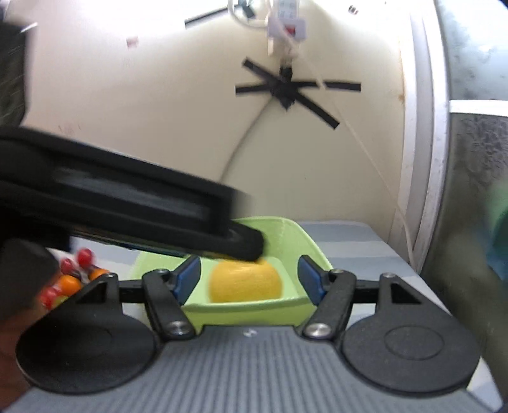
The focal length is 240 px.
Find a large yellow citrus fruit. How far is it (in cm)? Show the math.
Pixel: (233, 280)
Edge pixels: (209, 282), (280, 279)
Apparent size = sqrt((280 - 209)^2 + (282 - 279)^2) = 71 px
Actual size: about 5.9 cm
Distance from the camera = focal length * actual size / apparent size = 240 * 5.9 / 71 = 19.9 cm
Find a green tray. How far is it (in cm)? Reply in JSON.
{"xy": [286, 241], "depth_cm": 29.9}
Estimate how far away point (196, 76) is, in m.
0.395
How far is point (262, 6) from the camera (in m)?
0.336
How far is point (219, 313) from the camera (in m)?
0.148
